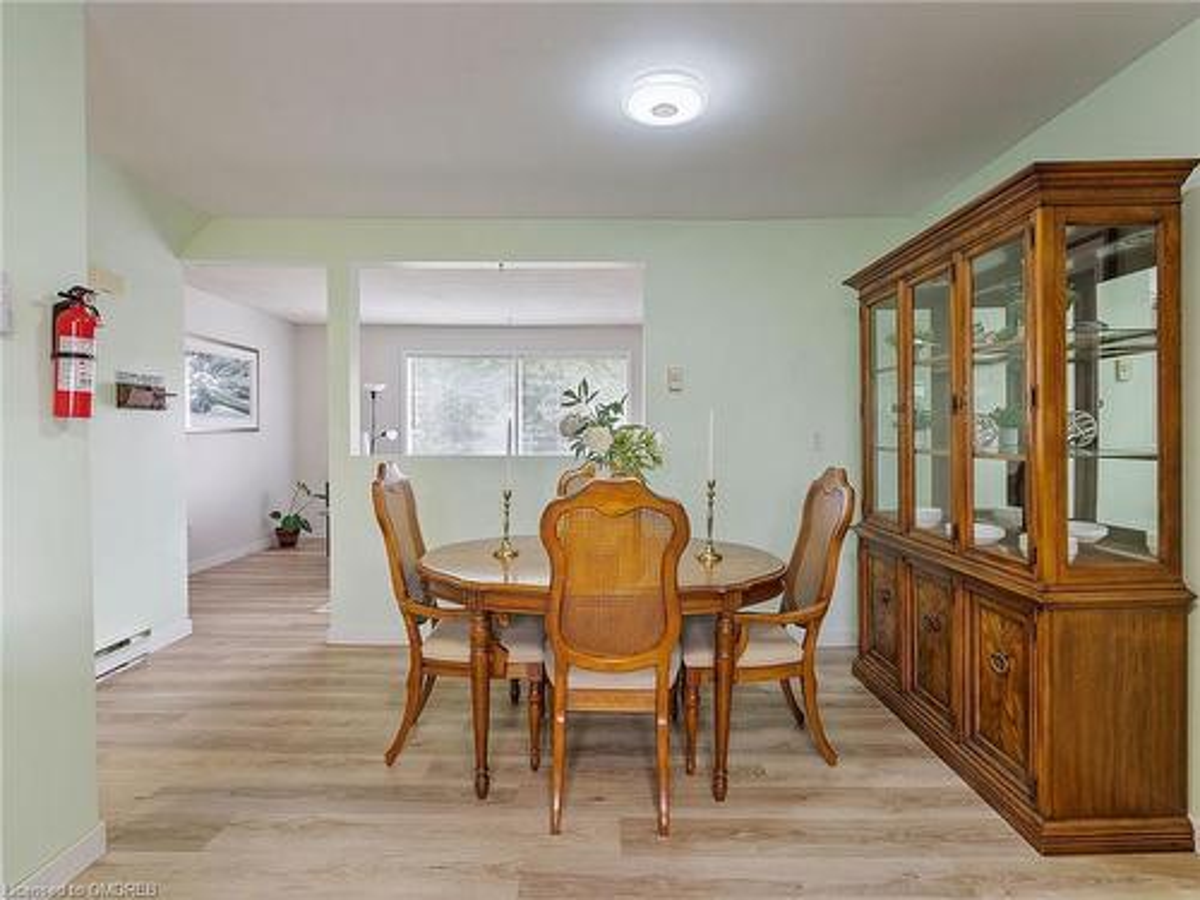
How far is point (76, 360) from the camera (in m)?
1.735
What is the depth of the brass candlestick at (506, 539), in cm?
273.6
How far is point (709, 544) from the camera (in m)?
2.590
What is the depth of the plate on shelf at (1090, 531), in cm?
205.2
